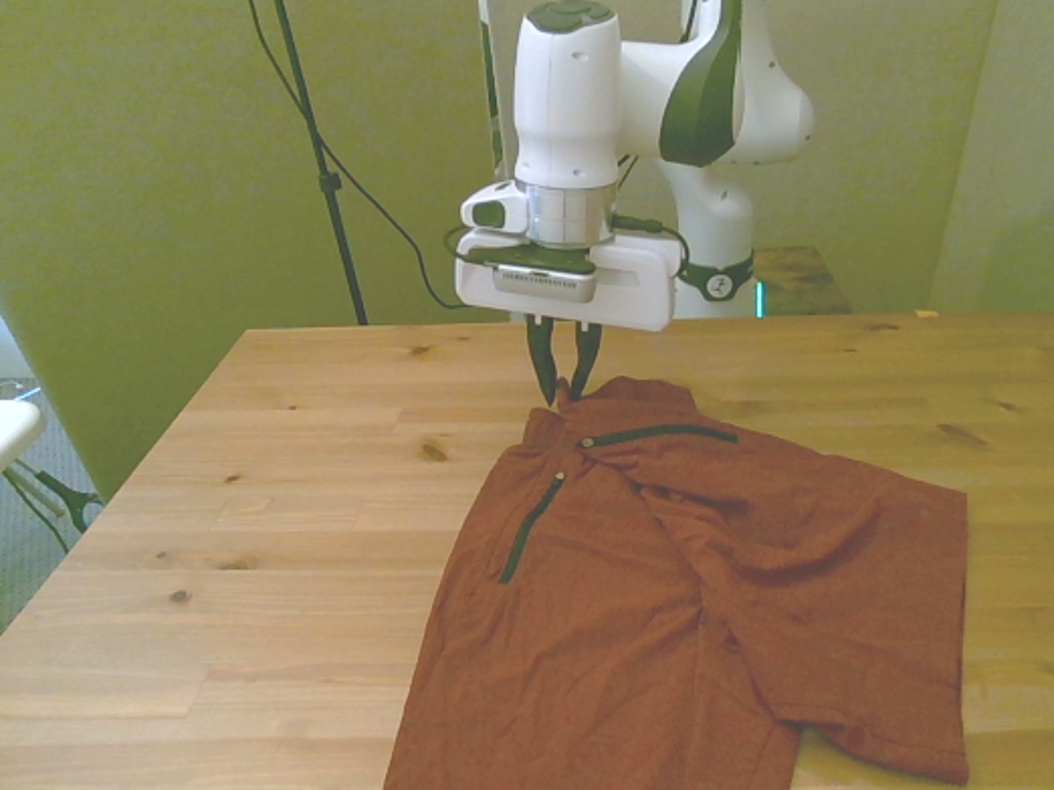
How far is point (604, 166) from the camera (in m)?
0.639
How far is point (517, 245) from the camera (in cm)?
68.3
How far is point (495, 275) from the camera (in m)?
0.708
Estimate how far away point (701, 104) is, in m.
0.642
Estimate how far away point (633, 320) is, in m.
0.694
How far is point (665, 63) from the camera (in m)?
0.655
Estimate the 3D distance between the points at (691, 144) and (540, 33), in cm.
15.5
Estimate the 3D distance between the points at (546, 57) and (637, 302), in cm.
21.1
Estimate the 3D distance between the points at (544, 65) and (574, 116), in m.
0.042
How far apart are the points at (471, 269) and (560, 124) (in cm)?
16.8
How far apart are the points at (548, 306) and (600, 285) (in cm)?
5.4
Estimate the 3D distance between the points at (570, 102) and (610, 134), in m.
0.047
